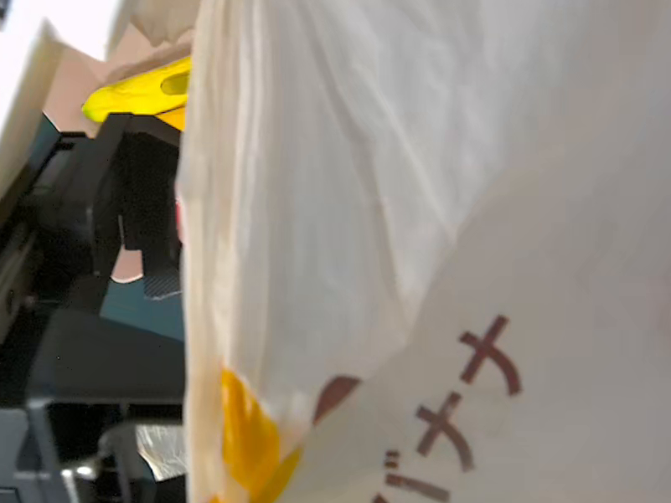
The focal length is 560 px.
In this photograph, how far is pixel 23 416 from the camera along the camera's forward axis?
117mm

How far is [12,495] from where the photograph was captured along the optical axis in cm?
12.9

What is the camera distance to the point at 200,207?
7.6 cm

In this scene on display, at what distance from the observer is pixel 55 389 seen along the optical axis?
118 millimetres

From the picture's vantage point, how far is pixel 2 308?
120mm

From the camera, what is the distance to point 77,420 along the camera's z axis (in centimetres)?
12.6

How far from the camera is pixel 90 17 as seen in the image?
96mm

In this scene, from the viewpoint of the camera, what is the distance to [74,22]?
0.096 meters
